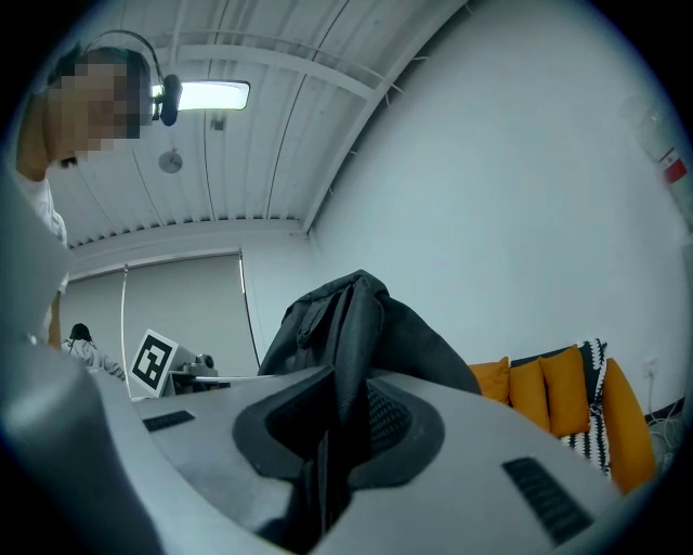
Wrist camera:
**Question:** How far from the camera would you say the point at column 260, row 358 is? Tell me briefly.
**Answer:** I'd estimate 1.47 m.

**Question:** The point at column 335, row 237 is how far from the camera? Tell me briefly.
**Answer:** I'd estimate 1.86 m.

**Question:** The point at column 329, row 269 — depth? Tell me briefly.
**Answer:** 2.04 m, roughly.

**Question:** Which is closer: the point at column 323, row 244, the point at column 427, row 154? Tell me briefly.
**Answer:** It's the point at column 427, row 154.

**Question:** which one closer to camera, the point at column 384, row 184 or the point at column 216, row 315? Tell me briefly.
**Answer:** Should be the point at column 384, row 184.

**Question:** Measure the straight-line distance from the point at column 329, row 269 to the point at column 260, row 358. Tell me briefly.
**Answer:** It's about 1.28 m.

